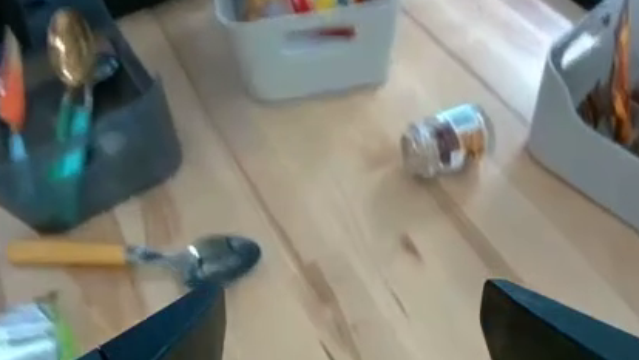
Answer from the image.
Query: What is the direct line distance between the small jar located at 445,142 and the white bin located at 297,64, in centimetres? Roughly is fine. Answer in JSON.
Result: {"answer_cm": 13}
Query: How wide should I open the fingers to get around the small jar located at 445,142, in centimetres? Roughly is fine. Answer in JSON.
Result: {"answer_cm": 4}
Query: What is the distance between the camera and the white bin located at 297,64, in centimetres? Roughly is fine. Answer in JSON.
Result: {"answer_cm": 38}
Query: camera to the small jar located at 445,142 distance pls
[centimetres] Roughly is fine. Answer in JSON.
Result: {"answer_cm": 34}
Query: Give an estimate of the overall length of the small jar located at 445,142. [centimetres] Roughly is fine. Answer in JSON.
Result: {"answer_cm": 6}
